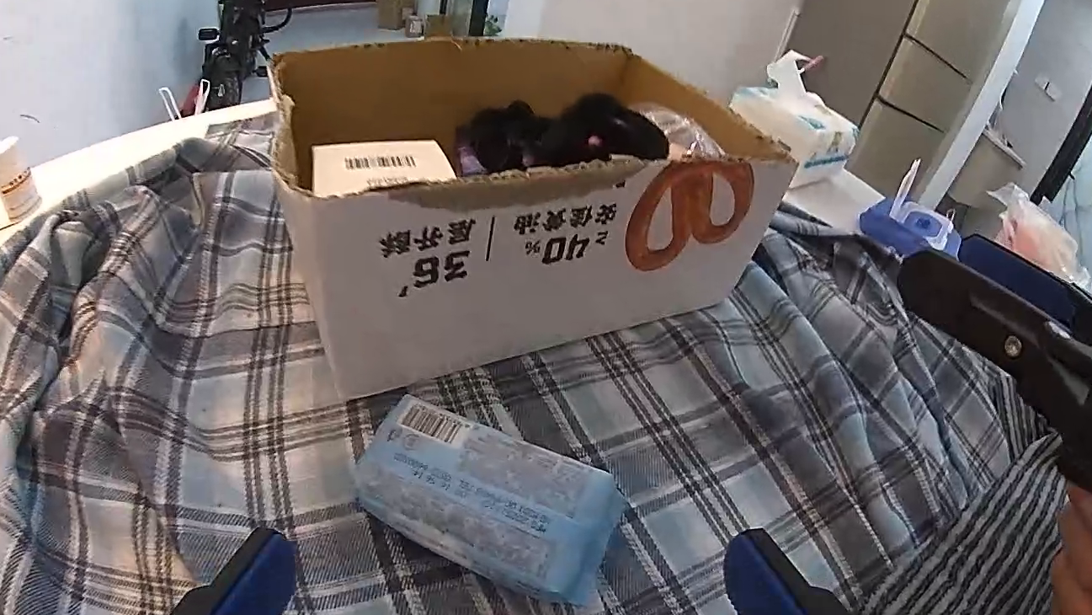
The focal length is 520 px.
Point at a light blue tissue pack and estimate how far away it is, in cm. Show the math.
Pixel: (488, 495)
Opposite edges: (363, 453), (607, 550)
Size in pixels = √((607 − 363)² + (550 − 453)²) = 263 px
Actual size ≈ 8.2 cm
Distance = focal length × actual size ÷ size in pixels = 520 × 8.2 ÷ 263 = 16.2 cm
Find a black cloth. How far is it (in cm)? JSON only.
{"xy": [563, 129], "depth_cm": 19.1}
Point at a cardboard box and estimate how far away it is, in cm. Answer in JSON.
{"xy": [529, 286], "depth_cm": 18.9}
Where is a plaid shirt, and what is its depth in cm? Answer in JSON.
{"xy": [90, 402], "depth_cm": 15.2}
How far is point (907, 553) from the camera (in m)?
0.176
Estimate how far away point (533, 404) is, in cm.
21.0
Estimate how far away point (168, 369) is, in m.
0.182
